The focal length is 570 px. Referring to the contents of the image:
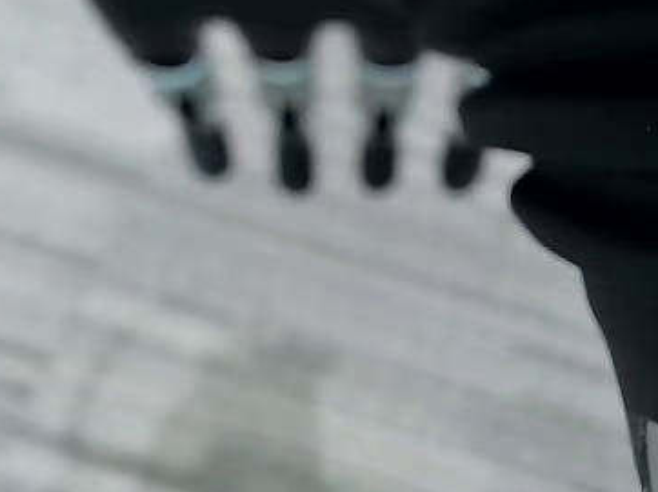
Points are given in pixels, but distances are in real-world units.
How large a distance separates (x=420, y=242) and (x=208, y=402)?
7.25 inches

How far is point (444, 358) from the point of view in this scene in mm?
373

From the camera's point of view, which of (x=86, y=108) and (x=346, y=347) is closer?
(x=346, y=347)

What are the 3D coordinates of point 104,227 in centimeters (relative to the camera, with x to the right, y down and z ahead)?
(-15.6, -1.2, 41.2)

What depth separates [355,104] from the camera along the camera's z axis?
0.468 m

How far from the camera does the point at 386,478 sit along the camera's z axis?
0.338 metres

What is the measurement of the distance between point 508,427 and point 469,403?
2.8cm

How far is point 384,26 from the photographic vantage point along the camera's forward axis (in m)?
0.126

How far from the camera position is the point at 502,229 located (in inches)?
16.50

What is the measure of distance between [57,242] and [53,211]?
2.5cm

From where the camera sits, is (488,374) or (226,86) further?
(226,86)

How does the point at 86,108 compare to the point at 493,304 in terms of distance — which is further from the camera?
the point at 86,108

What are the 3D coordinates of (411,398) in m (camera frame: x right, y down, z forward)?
(0.054, 0.100, 0.360)

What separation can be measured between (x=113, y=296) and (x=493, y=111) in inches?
13.92

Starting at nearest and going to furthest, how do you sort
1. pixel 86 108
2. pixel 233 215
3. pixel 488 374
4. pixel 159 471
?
1. pixel 159 471
2. pixel 488 374
3. pixel 233 215
4. pixel 86 108

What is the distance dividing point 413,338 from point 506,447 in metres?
0.091

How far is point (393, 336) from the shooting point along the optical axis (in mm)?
379

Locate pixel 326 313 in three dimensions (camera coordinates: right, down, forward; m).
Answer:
(-0.002, 0.046, 0.386)

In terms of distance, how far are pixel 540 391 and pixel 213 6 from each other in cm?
33.1

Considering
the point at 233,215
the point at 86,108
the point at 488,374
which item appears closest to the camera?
the point at 488,374

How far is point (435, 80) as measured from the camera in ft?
1.569

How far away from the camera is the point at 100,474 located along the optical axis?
0.337 meters

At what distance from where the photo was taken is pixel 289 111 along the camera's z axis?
162mm
